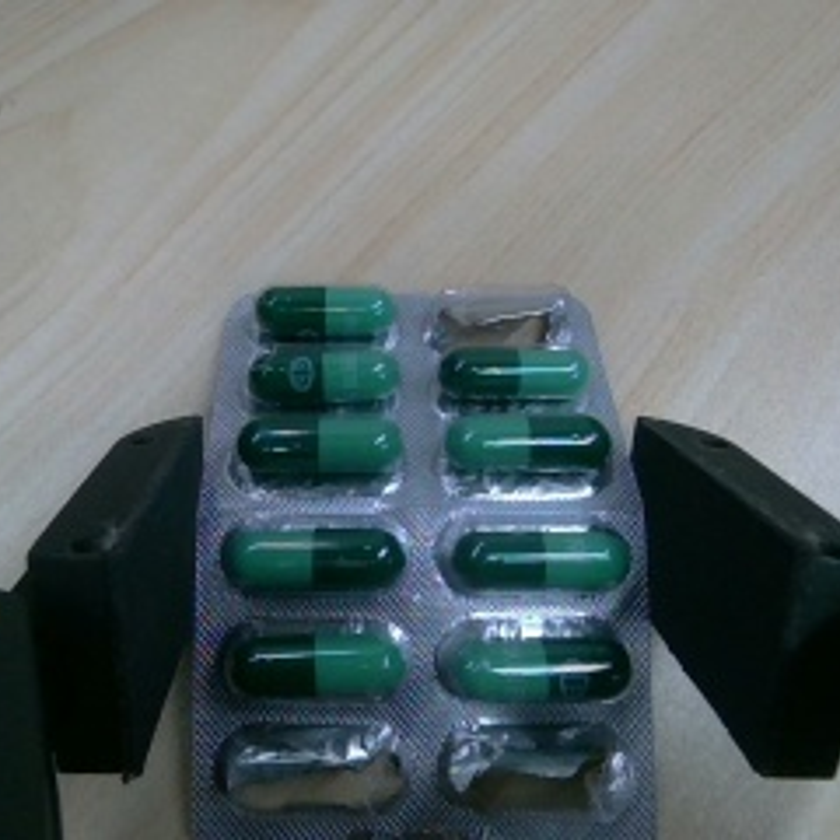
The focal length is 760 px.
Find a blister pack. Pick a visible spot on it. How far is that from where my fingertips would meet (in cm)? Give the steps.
Where the fingertips would meet: pixel (415, 470), depth: about 11.4 cm
Blister pack: pixel (414, 526), depth: about 8.6 cm
Ahead = object depth - fingertip depth = 8.6 - 11.4 = -2.8 cm
Right of the fingertips: about -0.2 cm
Down from the fingertips: about 0.5 cm
Total distance = sqrt(ahead^2 + right^2 + down^2) = sqrt((-2.8)^2 + (-0.2)^2 + 0.5^2) = 2.9 cm
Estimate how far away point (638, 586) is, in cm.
8.6
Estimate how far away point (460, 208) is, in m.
0.13
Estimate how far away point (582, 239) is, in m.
0.13
